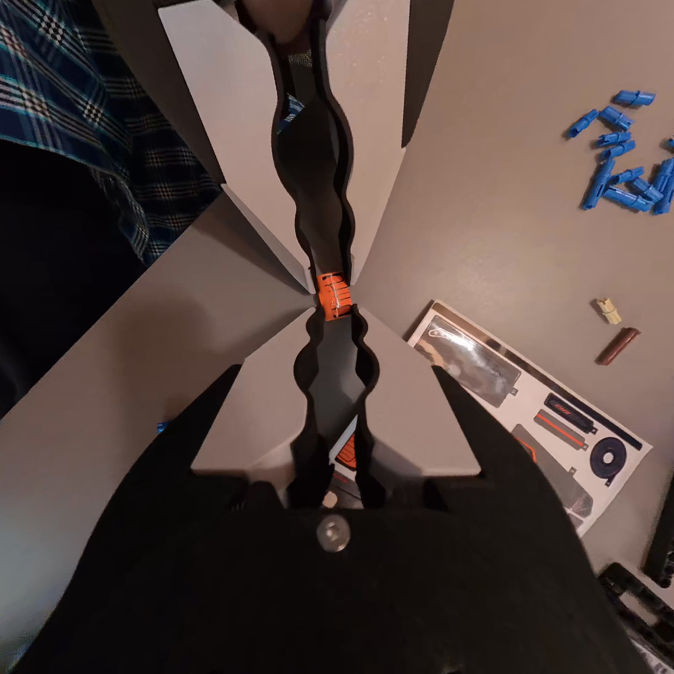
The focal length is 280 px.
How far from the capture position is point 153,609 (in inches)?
1.61

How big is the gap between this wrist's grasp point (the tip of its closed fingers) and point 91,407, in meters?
0.150

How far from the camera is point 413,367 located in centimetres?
9.3

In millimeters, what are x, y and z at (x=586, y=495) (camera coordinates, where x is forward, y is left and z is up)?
(159, -140, -89)

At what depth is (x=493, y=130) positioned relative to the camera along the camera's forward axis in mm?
147

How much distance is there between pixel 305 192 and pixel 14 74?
0.106 m

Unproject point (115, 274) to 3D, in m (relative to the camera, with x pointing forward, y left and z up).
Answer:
(0.180, 0.141, 0.040)

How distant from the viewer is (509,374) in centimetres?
15.5

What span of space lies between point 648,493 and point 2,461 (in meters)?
0.371

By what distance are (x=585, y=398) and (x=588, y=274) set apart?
68 mm

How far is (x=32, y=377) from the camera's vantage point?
161 mm

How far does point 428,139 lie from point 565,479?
0.654ft

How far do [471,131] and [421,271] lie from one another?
7.5 centimetres

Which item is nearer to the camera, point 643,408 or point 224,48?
point 224,48

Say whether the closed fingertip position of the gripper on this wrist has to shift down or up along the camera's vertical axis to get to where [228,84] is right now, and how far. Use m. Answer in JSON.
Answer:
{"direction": "up", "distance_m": 0.058}

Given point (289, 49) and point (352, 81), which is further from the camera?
point (289, 49)

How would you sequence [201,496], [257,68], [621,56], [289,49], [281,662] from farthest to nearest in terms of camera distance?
[621,56] → [289,49] → [257,68] → [201,496] → [281,662]

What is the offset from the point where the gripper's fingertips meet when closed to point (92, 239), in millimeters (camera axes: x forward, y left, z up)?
(14, 144, 42)

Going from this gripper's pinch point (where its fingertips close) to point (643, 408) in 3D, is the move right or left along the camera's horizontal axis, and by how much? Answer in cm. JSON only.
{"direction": "right", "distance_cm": 17.0}

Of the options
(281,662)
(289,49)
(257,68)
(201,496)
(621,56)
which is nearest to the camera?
(281,662)

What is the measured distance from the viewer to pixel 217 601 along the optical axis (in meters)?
0.042

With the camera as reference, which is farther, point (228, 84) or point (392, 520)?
point (228, 84)

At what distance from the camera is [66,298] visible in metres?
0.160

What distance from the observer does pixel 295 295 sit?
0.155 m

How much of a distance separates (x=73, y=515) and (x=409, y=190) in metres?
0.265

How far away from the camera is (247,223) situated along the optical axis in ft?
0.497

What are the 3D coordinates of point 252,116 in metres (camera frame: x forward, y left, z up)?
(0.088, 0.026, 0.069)
